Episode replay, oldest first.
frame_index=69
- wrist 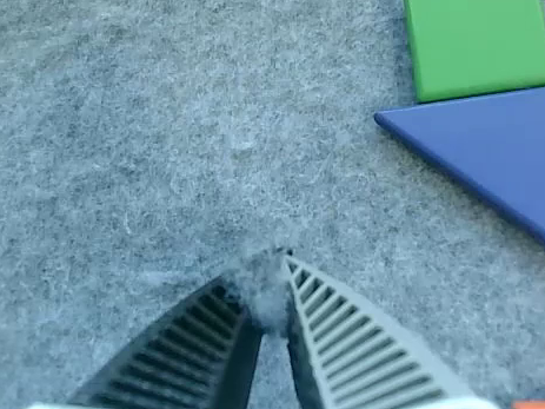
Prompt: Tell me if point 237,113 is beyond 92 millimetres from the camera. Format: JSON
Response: {"estimate": true}

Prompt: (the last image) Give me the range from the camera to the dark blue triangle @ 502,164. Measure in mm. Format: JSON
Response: {"estimate_mm": 129}

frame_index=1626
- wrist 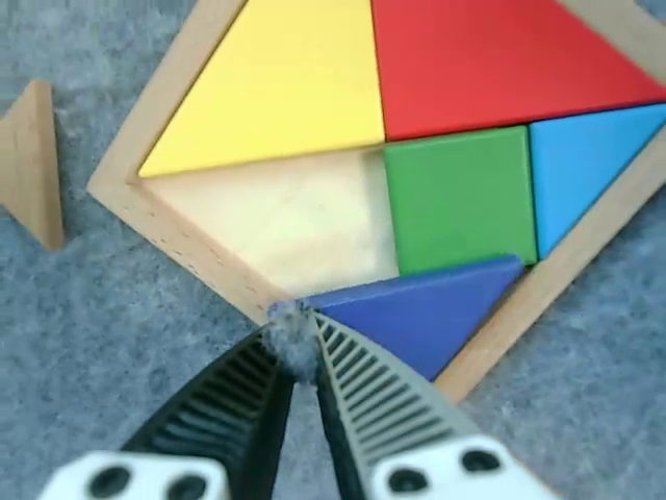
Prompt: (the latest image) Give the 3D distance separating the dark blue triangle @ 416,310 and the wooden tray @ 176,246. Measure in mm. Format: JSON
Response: {"estimate_mm": 73}

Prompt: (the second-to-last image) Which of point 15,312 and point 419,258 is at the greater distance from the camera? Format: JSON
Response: {"estimate": "point 15,312"}

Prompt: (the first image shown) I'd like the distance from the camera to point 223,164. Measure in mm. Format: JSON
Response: {"estimate_mm": 162}

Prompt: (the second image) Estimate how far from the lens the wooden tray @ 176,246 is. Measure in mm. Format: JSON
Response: {"estimate_mm": 140}

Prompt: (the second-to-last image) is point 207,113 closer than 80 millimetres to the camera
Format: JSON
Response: {"estimate": false}

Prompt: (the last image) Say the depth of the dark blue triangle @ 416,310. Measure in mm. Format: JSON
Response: {"estimate_mm": 128}

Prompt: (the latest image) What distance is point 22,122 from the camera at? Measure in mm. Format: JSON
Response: {"estimate_mm": 139}

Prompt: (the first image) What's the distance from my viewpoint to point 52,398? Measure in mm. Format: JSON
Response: {"estimate_mm": 166}

